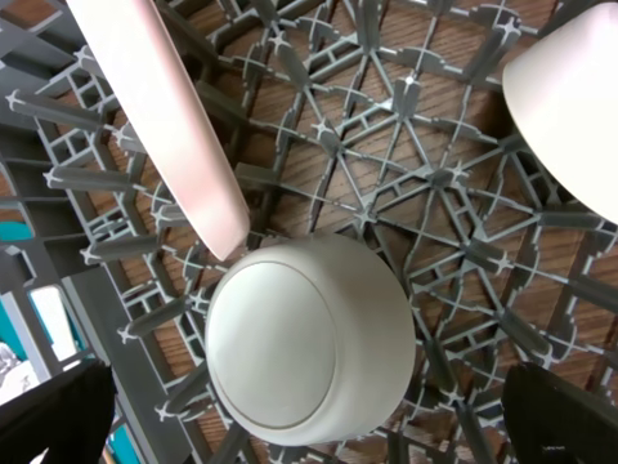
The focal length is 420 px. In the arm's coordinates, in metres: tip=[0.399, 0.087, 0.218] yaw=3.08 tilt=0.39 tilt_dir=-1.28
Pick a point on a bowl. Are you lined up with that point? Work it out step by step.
Bowl: at (309, 338)
Going straight down, the gripper lands at: (339, 294)
Gap right in the picture ≈ -0.013 m
Gap up in the picture ≈ -0.020 m
Picture right, in the arm's axes = (cos(yaw), sin(yaw)) = (cos(3.08), sin(3.08)) = (-0.998, 0.062)
Picture up, in the arm's axes = (-sin(yaw), cos(yaw)) = (-0.062, -0.998)
Move = gap right × picture right + gap up × picture up = -0.013 × (-0.998, 0.062) + (-0.020) × (-0.062, -0.998) = (0.014, 0.019) m
New position = tip + move = (0.399, 0.087) + (0.014, 0.019) = (0.413, 0.106) m
Distance to move = √(0.014² + 0.019²) = 0.024 m
Lined up (within 0.02 m)? 0.024 ≥ 0.02, so no
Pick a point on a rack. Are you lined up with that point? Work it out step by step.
Rack: at (17, 143)
Going straight down, the gripper lands at: (339, 294)
Gap right in the picture ≈ -0.247 m
Gap up in the picture ≈ 0.086 m
Picture right, in the arm's axes = (cos(yaw), sin(yaw)) = (cos(3.08), sin(3.08)) = (-0.998, 0.062)
Picture up, in the arm's axes = (-sin(yaw), cos(yaw)) = (-0.062, -0.998)
Move = gap right × picture right + gap up × picture up = -0.247 × (-0.998, 0.062) + 0.086 × (-0.062, -0.998) = (0.241, -0.101) m
New position = tip + move = (0.399, 0.087) + (0.241, -0.101) = (0.640, -0.014) m
Distance to move = √(0.241² + (-0.101)²) = 0.261 m
Lined up (within 0.02 m)? 0.261 ≥ 0.02, so no
